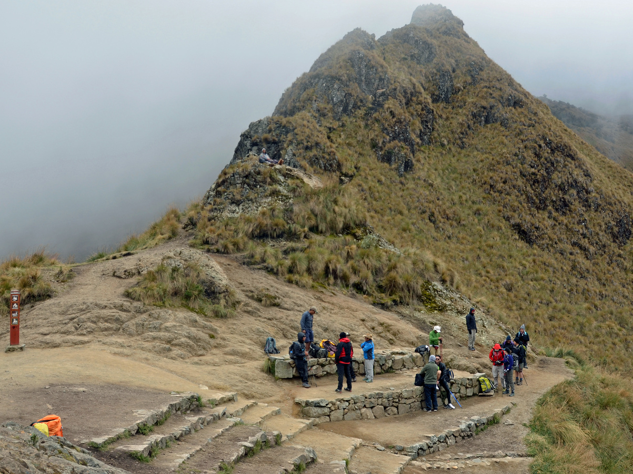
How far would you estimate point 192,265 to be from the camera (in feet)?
62.2

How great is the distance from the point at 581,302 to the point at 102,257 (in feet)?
119

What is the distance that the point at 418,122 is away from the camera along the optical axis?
173ft

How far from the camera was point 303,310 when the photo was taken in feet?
65.5

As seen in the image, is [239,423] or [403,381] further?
[403,381]

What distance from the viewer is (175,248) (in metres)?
21.8

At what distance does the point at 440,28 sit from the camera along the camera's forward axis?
6763 cm

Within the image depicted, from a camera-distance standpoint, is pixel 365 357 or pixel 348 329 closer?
pixel 365 357

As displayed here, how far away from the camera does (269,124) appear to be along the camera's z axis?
1699 inches

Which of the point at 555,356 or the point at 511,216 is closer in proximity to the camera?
the point at 555,356

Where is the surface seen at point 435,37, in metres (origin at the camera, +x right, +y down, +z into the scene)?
(16.98, -28.55, 65.57)

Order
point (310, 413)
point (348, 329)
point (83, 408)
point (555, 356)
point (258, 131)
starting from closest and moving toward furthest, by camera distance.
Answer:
point (83, 408) < point (310, 413) < point (348, 329) < point (555, 356) < point (258, 131)

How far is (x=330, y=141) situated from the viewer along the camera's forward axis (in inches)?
1782

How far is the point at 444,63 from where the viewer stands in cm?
6057

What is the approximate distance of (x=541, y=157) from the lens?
5082 centimetres

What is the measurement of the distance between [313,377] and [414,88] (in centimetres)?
4729

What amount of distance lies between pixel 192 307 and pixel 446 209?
32.7 metres

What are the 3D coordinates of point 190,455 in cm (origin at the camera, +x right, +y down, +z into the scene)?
(-203, 351, 759)

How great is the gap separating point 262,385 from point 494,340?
47.2 feet

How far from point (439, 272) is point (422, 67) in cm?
4180

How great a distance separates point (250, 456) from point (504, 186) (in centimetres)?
4524

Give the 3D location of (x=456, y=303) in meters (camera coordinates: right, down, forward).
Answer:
(7.54, 3.55, 25.14)

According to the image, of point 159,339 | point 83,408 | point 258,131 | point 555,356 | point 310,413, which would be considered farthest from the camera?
point 258,131
